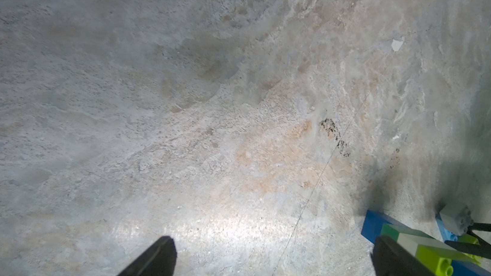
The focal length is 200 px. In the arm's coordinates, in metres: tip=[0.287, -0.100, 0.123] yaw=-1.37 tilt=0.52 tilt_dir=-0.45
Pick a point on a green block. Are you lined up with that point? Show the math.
Green block: pixel (395, 230)
Going straight down, the gripper lands at: (236, 174)
Offset right in the picture ≈ 0.157 m
Offset up in the picture ≈ -0.059 m
Picture right, in the arm's axes = (cos(yaw), sin(yaw)) = (cos(-1.37), sin(-1.37)) = (0.199, -0.980)
Picture up, in the arm's axes = (-sin(yaw), cos(yaw)) = (0.980, 0.199)
Move = offset right × picture right + offset up × picture up = 0.157 × (0.199, -0.980) + (-0.059) × (0.980, 0.199) = (-0.027, -0.166) m
Goal = tip + move = (0.287, -0.100) + (-0.027, -0.166) = (0.260, -0.266) m
Distance to move = √((-0.027)² + (-0.166)²) = 0.168 m
Lined up (within 0.02 m)? 0.168 ≥ 0.02, so no
